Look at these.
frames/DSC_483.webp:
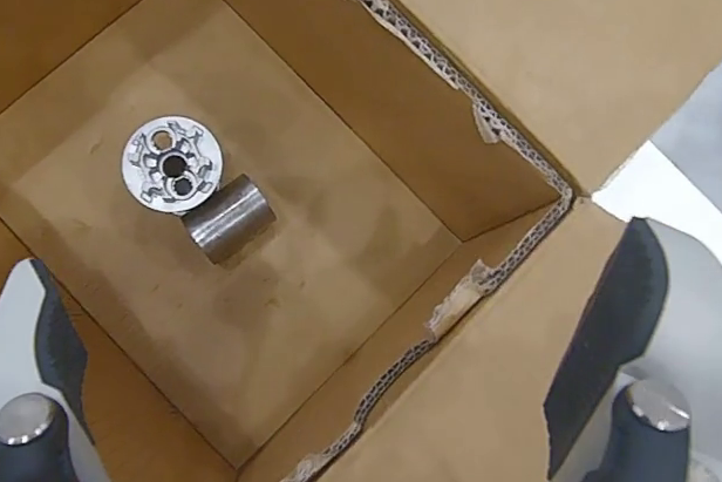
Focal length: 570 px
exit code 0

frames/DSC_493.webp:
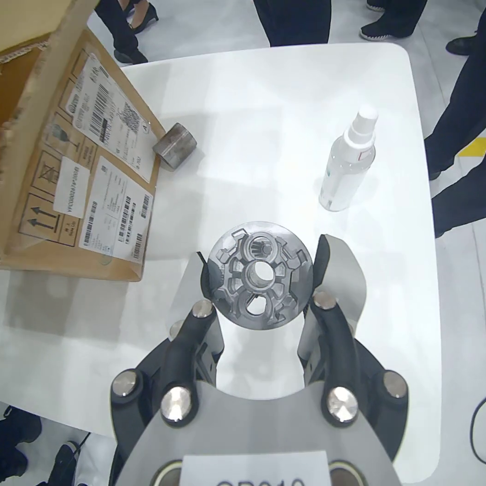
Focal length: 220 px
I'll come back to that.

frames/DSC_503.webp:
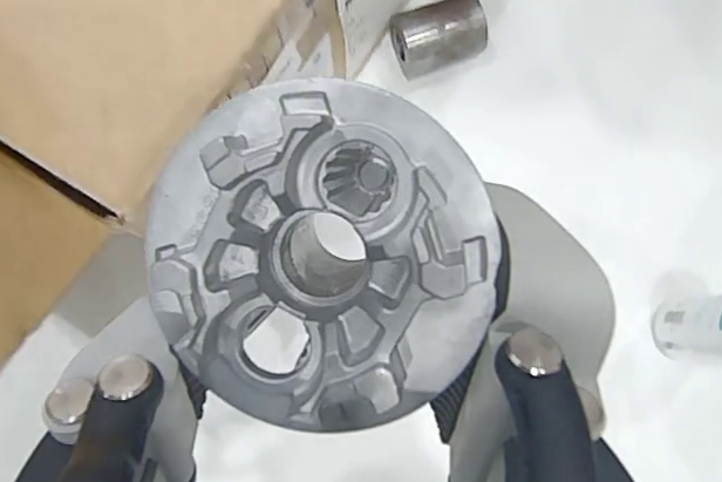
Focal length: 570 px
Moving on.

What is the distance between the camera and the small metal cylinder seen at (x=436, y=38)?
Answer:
About 0.334 meters
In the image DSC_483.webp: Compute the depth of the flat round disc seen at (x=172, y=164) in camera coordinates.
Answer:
About 0.332 meters
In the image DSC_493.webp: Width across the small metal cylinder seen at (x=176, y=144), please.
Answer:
About 0.053 meters
